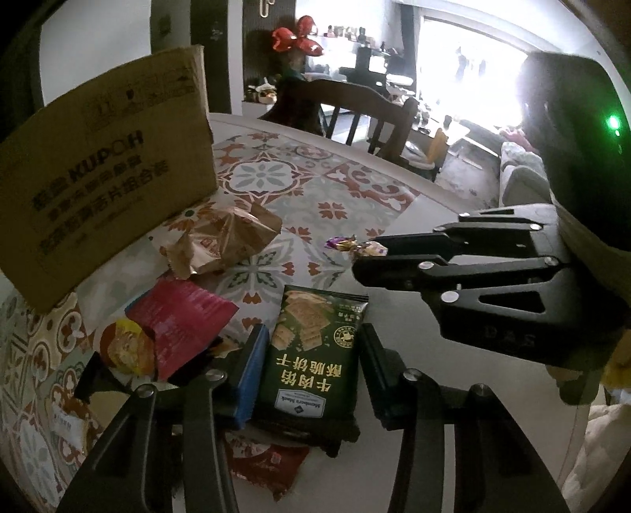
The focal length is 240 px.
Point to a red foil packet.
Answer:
[264, 466]

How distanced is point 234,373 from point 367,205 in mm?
192

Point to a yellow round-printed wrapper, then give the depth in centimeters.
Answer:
[124, 349], 10.2 centimeters

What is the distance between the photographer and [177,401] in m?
0.064

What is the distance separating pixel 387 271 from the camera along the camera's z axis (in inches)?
4.75

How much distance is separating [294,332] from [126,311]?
0.404ft

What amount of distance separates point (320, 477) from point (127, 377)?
0.407ft

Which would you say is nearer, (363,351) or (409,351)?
(363,351)

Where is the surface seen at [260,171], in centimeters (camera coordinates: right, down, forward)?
(-6.0, -11.0, 25.7)

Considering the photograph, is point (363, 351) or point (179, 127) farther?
point (179, 127)

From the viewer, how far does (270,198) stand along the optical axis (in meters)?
0.223

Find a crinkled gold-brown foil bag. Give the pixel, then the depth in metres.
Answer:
(224,241), 0.147 metres

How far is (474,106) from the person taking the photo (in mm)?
2522

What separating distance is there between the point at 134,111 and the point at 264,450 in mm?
220

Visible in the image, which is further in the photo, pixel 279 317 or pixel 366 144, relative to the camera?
pixel 366 144

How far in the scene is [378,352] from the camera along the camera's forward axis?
0.093m

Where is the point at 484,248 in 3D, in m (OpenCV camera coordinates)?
(0.099, -0.012, 0.115)

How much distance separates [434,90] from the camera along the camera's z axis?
9.584ft

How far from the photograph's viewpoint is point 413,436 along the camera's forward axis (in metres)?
0.051

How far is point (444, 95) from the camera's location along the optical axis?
2837 mm
